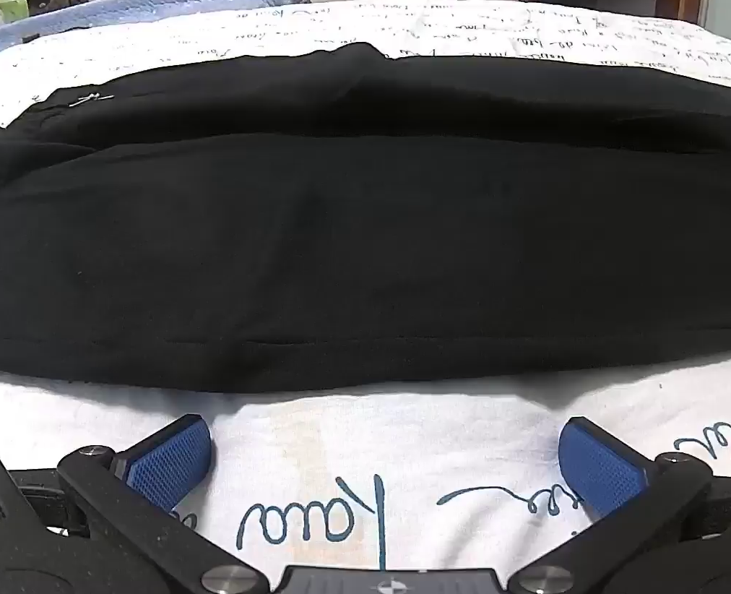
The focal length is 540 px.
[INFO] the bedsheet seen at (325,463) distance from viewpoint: 135 mm.
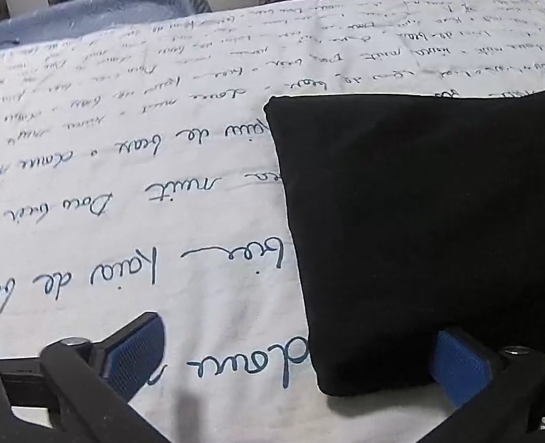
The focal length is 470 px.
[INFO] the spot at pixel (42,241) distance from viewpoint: 238 mm.
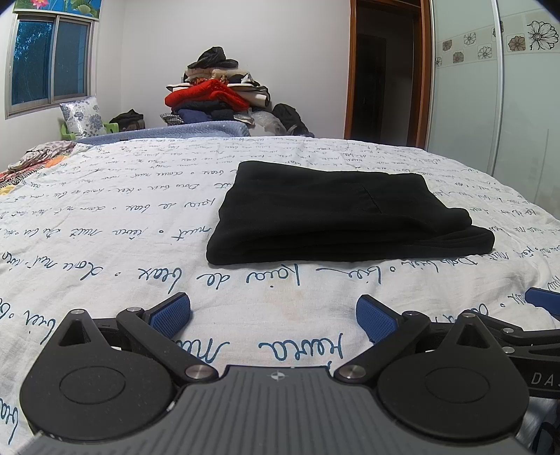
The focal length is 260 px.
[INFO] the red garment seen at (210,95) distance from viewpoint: 1718 mm.
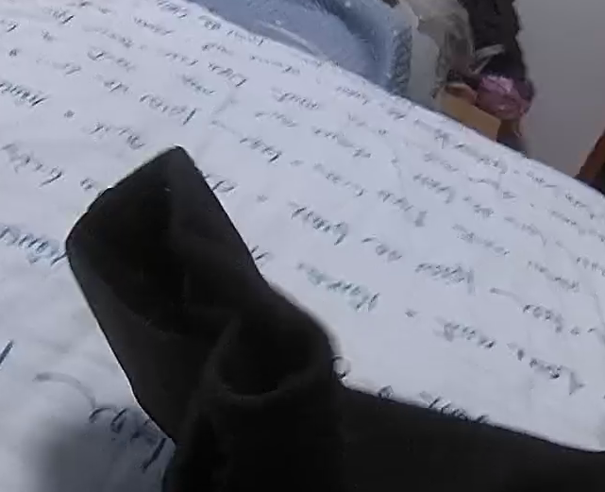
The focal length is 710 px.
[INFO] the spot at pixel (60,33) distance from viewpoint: 510 mm.
